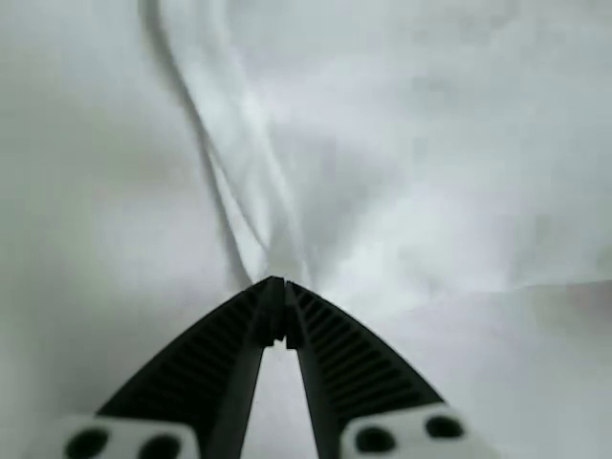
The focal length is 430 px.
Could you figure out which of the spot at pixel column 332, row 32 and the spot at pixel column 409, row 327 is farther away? spot at pixel column 409, row 327
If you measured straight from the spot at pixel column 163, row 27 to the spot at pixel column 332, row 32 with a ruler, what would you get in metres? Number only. 0.056
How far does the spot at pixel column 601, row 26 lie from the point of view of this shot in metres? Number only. 0.144
